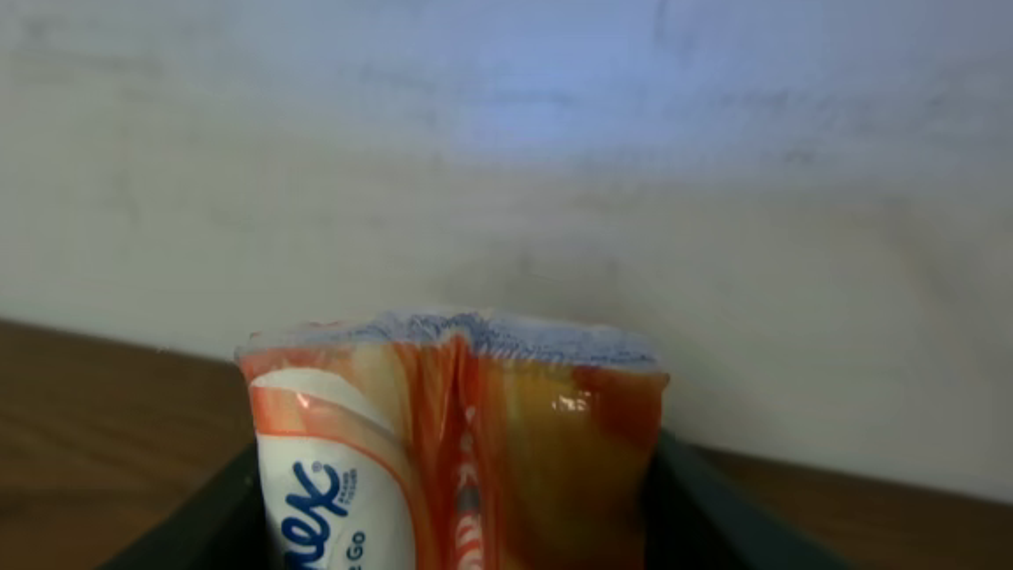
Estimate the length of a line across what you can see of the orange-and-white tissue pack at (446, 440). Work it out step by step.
Actual span ≈ 5.2 cm
Edge pixels: (257, 440), (655, 440)
Span in pixels = 655 - 257 = 398 px
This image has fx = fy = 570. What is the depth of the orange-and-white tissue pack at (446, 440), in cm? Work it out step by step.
Distance = focal length · actual span / span in pixels = 570 · 5.2 / 398 = 7.4 cm
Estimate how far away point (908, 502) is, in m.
0.215
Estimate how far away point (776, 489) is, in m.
0.221
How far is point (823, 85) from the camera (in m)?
0.148
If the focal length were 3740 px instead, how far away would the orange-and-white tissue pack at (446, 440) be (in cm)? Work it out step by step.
Distance = focal length · actual span / span in pixels = 3740 · 5.2 / 398 = 48.9 cm
